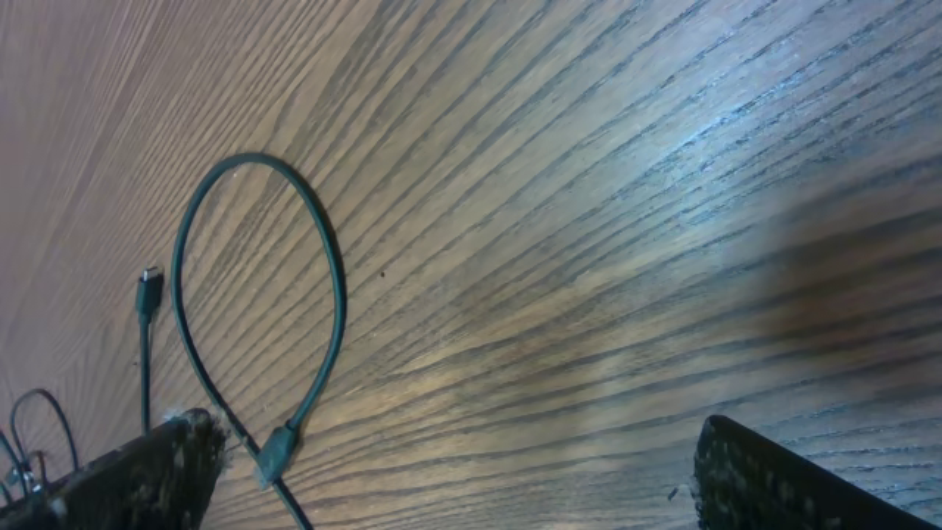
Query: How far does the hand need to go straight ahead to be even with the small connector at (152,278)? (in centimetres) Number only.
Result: 17.8
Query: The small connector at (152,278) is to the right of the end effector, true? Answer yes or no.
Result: no
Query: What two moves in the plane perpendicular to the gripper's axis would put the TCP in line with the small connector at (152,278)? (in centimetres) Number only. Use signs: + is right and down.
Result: -18.7, 5.4
